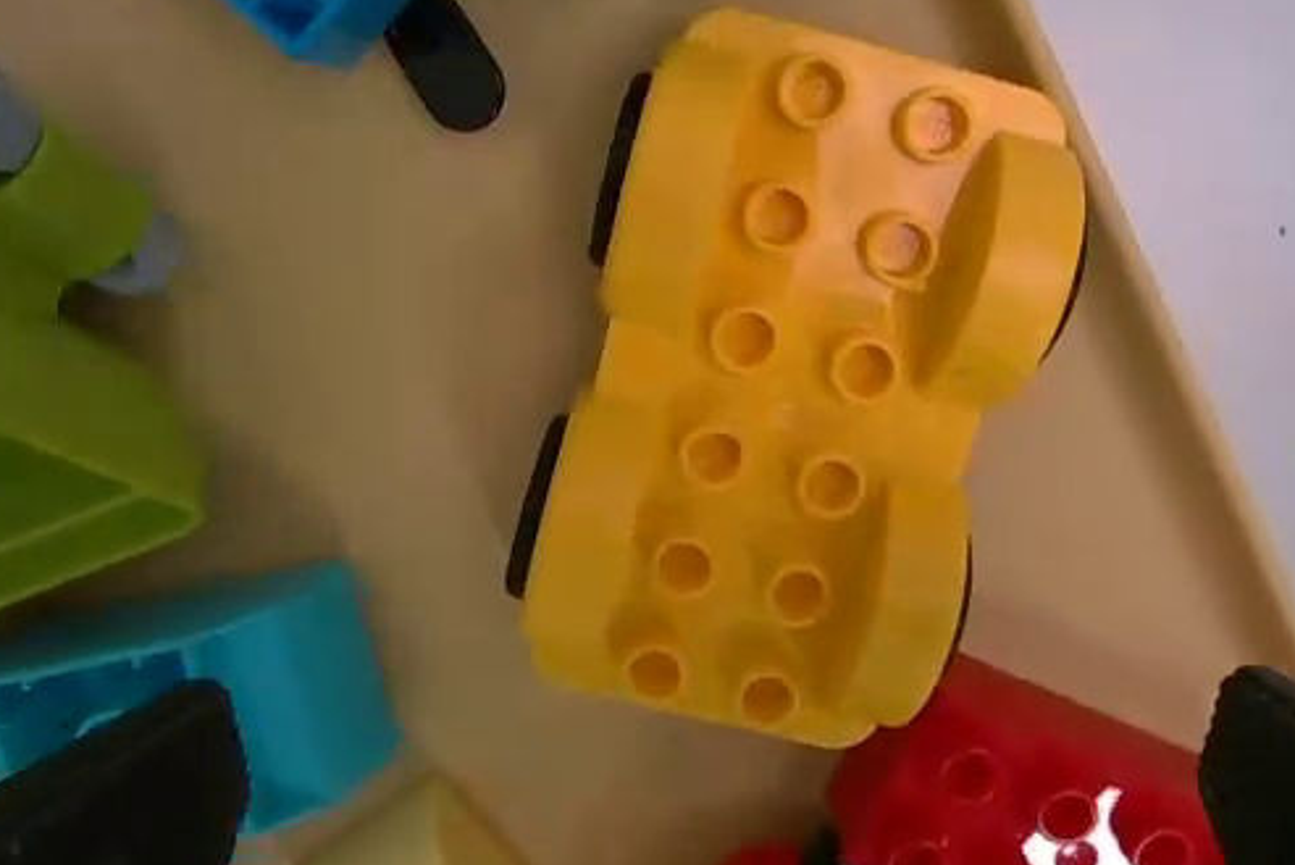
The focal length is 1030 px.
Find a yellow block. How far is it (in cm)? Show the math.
Pixel: (847, 237)
Edges: (723, 721), (894, 54)
Span in pixels = sqrt((894 - 723)^2 + (721 - 54)^2) = 689 px
True span: about 9.3 cm
Depth = focal length * true span / span in pixels = 1030 * 9.3 / 689 = 13.9 cm
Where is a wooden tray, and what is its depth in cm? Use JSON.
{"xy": [374, 335], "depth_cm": 15.8}
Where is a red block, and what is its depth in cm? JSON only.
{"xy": [1033, 816], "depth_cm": 15.2}
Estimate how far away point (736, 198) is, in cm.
13.0
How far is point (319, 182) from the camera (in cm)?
15.3
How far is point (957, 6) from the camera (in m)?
0.15
